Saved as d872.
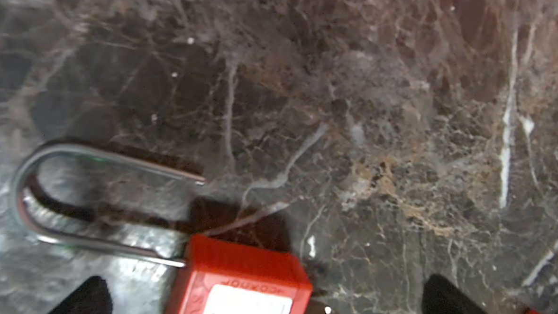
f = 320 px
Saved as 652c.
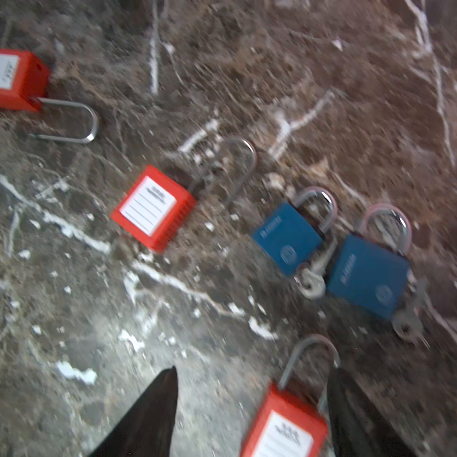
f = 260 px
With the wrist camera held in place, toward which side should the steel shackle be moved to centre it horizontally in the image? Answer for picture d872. right
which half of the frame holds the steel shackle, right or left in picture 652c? right
